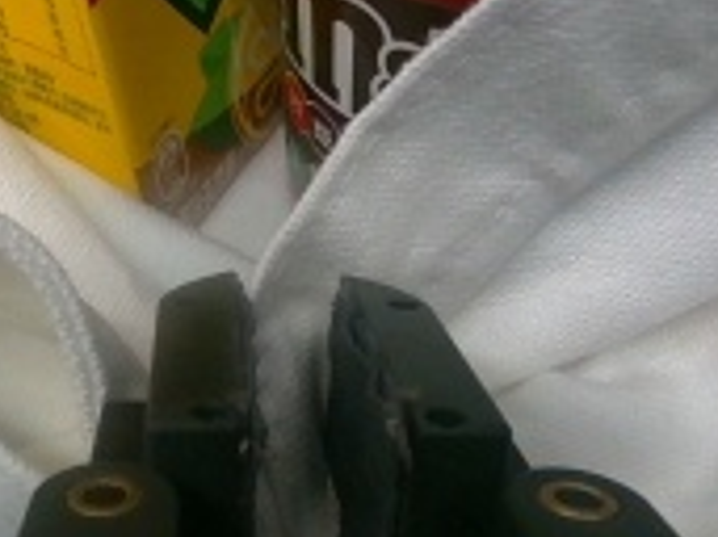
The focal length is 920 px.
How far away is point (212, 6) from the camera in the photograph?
0.134 m

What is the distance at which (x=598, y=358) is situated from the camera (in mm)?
109

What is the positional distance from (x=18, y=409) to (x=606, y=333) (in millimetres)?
64

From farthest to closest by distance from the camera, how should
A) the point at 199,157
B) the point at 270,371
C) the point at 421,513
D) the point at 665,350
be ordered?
the point at 199,157 → the point at 665,350 → the point at 270,371 → the point at 421,513

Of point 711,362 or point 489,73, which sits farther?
point 711,362

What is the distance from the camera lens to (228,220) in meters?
0.158

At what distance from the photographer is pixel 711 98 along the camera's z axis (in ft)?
0.334

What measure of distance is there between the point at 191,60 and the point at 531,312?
64 millimetres

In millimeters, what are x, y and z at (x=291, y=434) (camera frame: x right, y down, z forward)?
(-7, 18, 97)

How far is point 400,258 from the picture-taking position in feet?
0.311

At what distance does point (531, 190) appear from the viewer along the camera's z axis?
4.20 inches

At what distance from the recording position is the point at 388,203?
0.089m

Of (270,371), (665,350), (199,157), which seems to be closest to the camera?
(270,371)

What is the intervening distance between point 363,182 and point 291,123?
60mm

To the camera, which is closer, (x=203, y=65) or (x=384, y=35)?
(x=384, y=35)

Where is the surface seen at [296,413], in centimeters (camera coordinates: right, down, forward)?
(-0.7, 1.6, 9.8)

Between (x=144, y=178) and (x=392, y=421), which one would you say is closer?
(x=392, y=421)

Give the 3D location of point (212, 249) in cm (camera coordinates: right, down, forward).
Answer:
(-2.1, -0.3, 13.1)

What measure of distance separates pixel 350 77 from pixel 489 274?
3.2 centimetres

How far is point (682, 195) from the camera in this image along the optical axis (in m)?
0.110

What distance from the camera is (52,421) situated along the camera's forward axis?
0.092m

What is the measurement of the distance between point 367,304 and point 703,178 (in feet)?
0.142
